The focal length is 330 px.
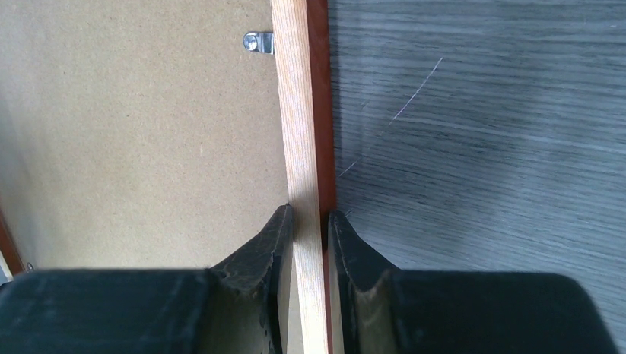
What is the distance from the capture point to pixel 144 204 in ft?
0.709

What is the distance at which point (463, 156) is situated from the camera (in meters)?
0.124

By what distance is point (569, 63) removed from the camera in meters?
0.101

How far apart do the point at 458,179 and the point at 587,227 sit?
46 millimetres

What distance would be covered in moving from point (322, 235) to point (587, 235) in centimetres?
9.8

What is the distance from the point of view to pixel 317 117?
128 mm

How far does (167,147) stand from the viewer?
0.189 meters

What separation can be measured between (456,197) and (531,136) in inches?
1.33

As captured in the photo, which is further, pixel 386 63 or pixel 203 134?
pixel 203 134

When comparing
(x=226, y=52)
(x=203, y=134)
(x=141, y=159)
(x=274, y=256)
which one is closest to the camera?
(x=274, y=256)

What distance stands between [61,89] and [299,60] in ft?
0.601

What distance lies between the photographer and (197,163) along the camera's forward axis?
18.3 centimetres

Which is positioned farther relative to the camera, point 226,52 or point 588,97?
point 226,52

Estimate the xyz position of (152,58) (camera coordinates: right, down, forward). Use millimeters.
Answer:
(-83, -62, 171)

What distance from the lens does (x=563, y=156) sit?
110 millimetres

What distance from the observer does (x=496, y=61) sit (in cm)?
10.9

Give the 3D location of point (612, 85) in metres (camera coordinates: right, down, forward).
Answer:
(0.092, -0.028, 0.098)

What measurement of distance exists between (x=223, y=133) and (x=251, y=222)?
5.0cm

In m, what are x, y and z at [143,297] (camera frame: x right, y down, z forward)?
(-0.017, 0.012, 0.033)

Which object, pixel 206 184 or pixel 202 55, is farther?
pixel 206 184

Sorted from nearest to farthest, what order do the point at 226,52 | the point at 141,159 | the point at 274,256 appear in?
the point at 274,256
the point at 226,52
the point at 141,159

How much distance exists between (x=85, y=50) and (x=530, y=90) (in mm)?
225

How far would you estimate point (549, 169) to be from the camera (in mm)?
113
